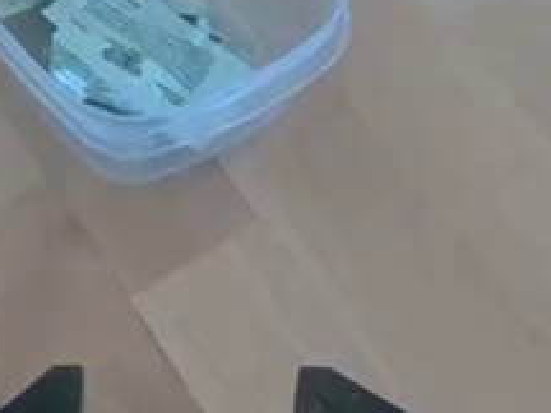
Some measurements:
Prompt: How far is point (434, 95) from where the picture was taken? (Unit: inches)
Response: 11 in

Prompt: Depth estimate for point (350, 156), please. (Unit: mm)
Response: 270 mm

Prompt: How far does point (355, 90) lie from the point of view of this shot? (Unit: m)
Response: 0.28 m

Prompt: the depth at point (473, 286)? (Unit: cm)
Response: 25 cm

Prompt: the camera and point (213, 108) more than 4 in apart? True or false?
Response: true

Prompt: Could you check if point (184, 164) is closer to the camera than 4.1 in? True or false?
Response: false

